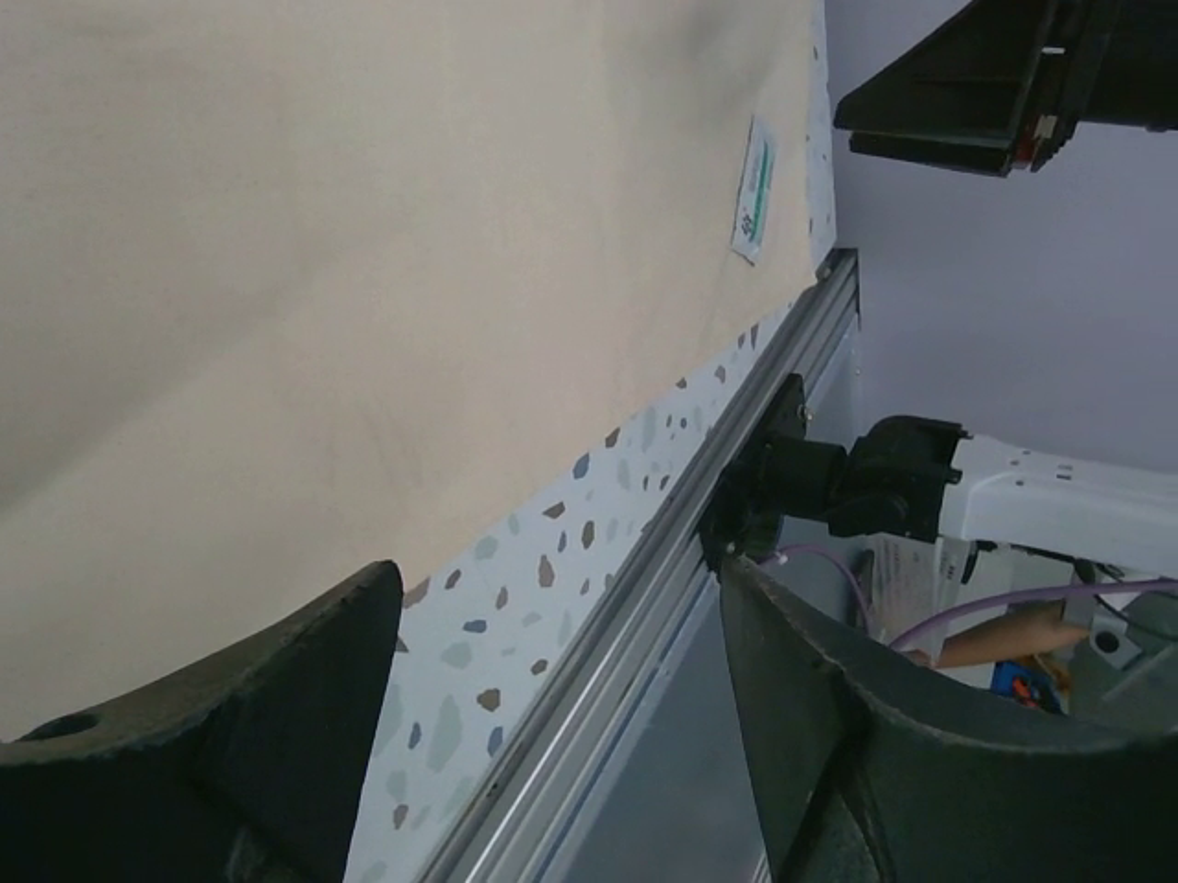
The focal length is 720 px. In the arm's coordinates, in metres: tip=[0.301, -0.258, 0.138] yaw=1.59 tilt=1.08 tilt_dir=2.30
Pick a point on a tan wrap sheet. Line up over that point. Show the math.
Tan wrap sheet: at (350, 262)
Going straight down, the gripper lands at: (237, 473)
Gap right in the picture ≈ 0.046 m
Gap up in the picture ≈ 0.063 m
Picture right, in the arm's axes = (cos(yaw), sin(yaw)) = (cos(1.59), sin(1.59)) = (-0.019, 1.000)
Picture up, in the arm's axes = (-sin(yaw), cos(yaw)) = (-1.000, -0.019)
Move = gap right × picture right + gap up × picture up = 0.046 × (-0.019, 1.000) + 0.063 × (-1.000, -0.019) = (-0.064, 0.045) m
Target = tip + move = (0.301, -0.258) + (-0.064, 0.045) = (0.237, -0.213) m
Length of the move = √((-0.064)² + 0.045²) = 0.078 m
Lined up before moving (within 0.02 m)? 0.078 ≥ 0.02, so no
